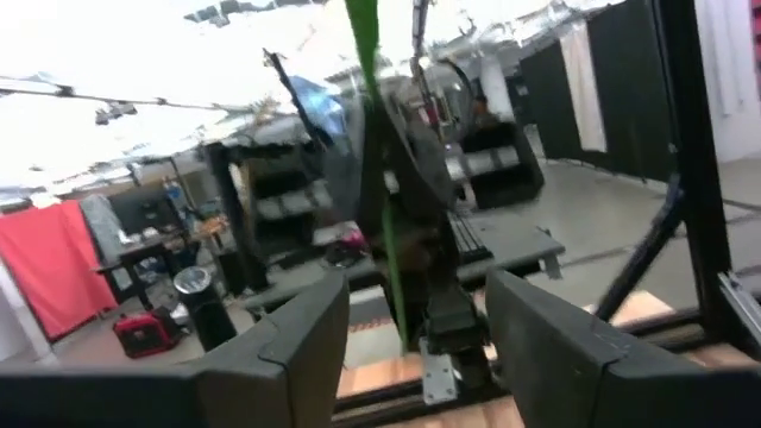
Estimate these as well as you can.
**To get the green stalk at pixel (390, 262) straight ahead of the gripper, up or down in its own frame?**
down

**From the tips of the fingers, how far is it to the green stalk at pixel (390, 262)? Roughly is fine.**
176 mm

